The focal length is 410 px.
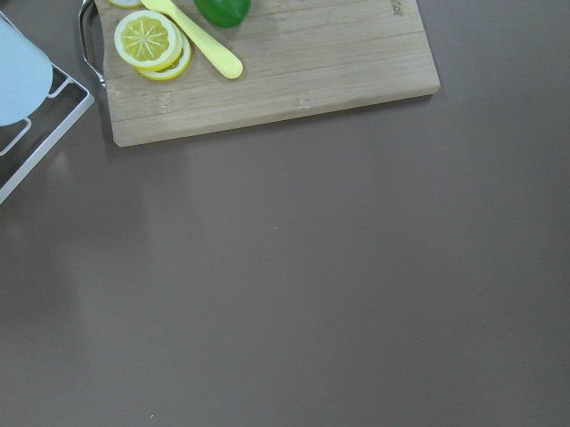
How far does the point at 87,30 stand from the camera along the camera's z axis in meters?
0.414

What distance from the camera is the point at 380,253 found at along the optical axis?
0.400 metres

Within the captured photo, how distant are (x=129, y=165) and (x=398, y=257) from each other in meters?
0.272

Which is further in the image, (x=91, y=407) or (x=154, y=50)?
(x=154, y=50)

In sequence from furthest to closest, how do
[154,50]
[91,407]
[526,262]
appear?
1. [526,262]
2. [154,50]
3. [91,407]

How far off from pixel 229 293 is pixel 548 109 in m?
0.384

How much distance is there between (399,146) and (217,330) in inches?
9.94

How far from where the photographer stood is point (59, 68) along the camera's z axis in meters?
0.391

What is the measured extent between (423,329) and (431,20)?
0.326 meters

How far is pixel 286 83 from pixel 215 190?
0.126 metres

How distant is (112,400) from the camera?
359 millimetres

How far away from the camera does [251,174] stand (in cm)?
40.3

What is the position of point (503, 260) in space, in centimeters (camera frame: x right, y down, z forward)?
(21.5, 4.4, 40.8)

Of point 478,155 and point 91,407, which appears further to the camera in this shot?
point 478,155

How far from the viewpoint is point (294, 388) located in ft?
1.222

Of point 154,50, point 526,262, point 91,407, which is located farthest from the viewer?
point 526,262

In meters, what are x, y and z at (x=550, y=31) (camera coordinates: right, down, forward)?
(0.295, -0.205, 0.457)

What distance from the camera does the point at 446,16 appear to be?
450mm

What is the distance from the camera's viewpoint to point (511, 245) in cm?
41.1

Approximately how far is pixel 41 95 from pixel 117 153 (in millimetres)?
91

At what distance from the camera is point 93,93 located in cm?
40.4

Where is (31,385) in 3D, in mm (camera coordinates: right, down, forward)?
(-219, 147, 356)
